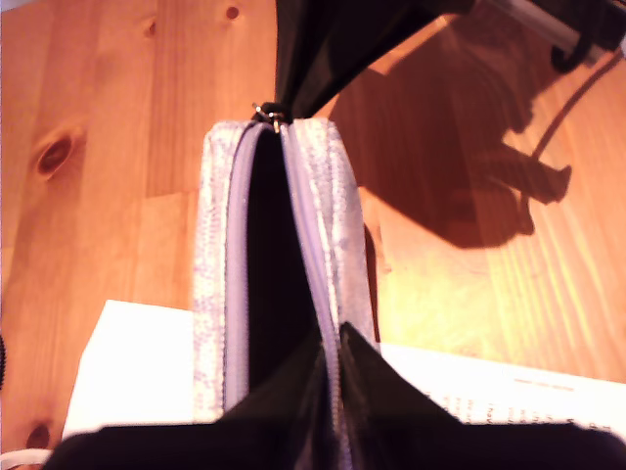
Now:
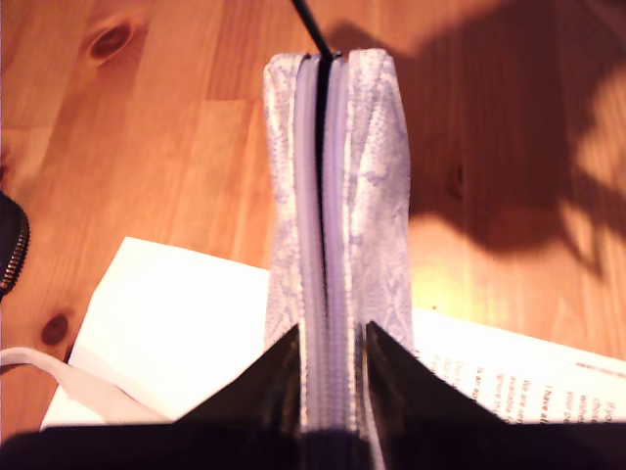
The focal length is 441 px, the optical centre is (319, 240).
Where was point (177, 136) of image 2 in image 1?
[124, 237]
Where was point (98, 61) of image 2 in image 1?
[46, 176]
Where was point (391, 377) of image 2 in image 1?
on the gripper
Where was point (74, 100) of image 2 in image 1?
[29, 216]
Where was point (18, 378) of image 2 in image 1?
out of view
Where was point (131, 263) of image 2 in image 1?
[97, 366]
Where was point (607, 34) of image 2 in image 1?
[495, 78]
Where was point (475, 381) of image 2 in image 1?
hidden
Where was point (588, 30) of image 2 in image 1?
[476, 78]
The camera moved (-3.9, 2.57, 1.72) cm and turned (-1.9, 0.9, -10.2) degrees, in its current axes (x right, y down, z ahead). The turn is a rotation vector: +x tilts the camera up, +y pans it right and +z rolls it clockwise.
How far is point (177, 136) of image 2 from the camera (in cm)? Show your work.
In image 1: (124, 237)
Lens distortion: small
Without the rotation = (124, 237) rotated by (1.9, -0.9, 10.2) degrees = (120, 187)
Disparity in x = 120 - 177 = -57 px
Pixels from centre = 120 - 319 = -199 px
Depth = (focal length * move right - pixels from centre * move ahead) / disparity = (441 * (-3.9) - (-199) * 1.72) / (-57) = (-1719.9 - (-342.28)) / (-57) = -1377.62 / (-57) = 24.2 cm
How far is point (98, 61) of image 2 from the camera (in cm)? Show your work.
In image 1: (46, 176)
Lens distortion: small
Without the rotation = (46, 176) rotated by (1.9, -0.9, 10.2) degrees = (52, 111)
Disparity in y = 111 - 61 = 50 px
Pixels from centre = 111 - 240 = -129 px
Depth = (focal length * move down - pixels from centre * move ahead) / disparity = (441 * 2.57 - (-129) * 1.72) / 50 = (1133.37 - (-221.88)) / 50 = 1355.25 / 50 = 27.1 cm
